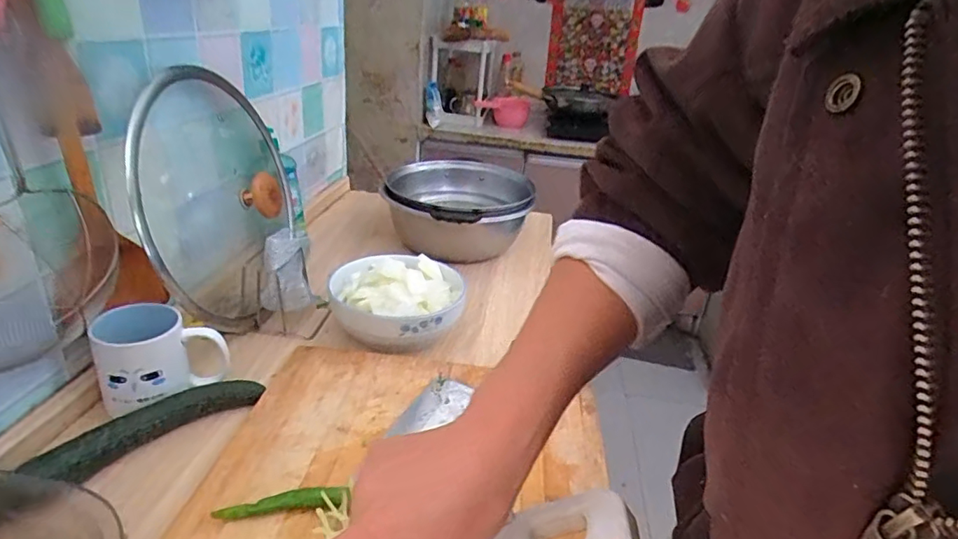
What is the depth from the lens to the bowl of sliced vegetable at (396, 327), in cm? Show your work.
Opposite edges: (329, 303), (465, 303)
Real size parallel to the image plane: about 18.2 cm
Size in the image = 465 - 329 = 136 px
Focal length: about 540 px
Distance = focal length * real size / size in the image = 540 * 18.2 / 136 = 72.3 cm
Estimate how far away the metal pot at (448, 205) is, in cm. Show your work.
Opposite edges: (380, 192), (534, 203)
Real size parallel to the image plane: about 28.4 cm
Size in the image = sqrt((534 - 380)^2 + (203 - 192)^2) = 154 px
Distance = focal length * real size / size in the image = 540 * 28.4 / 154 = 99.6 cm
